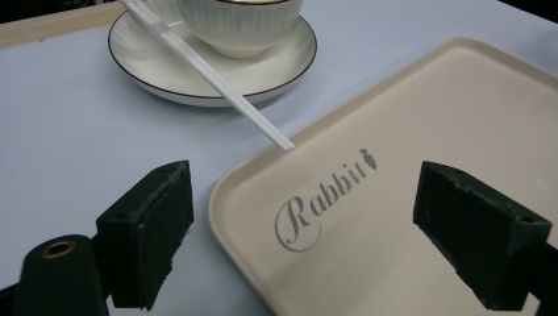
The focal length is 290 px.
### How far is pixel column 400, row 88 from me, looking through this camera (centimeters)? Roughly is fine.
28 centimeters

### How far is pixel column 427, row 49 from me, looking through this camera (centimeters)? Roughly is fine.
34 centimeters

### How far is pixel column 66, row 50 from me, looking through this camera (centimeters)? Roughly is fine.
27 centimeters

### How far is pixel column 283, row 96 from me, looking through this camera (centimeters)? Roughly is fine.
26 centimeters

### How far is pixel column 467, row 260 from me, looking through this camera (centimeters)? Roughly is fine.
8 centimeters

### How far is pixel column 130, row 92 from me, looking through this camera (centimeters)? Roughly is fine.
24 centimeters

